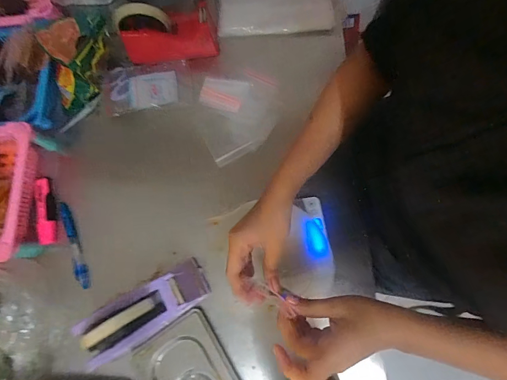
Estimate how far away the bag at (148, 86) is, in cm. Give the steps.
Opposite edges: (102, 95), (192, 77)
Actual size across the view ~ 15.7 cm
Size in pixels = sqrt((192 - 102)**2 + (95 - 77)**2) = 92 px
Focal length ~ 320 px
Distance = focal length * actual size / size in pixels = 320 * 15.7 / 92 = 54.6 cm
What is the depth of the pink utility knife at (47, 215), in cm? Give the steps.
Opposite edges: (44, 177), (47, 245)
Actual size across the view ~ 10.6 cm
Size in pixels = sqrt((47 - 44)**2 + (245 - 177)**2) = 68 px
Distance = focal length * actual size / size in pixels = 320 * 10.6 / 68 = 49.9 cm
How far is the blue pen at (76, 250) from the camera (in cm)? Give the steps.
Opposite edges: (63, 201), (86, 290)
Actual size across the view ~ 13.7 cm
Size in pixels = sqrt((86 - 63)**2 + (290 - 201)**2) = 92 px
Distance = focal length * actual size / size in pixels = 320 * 13.7 / 92 = 47.7 cm
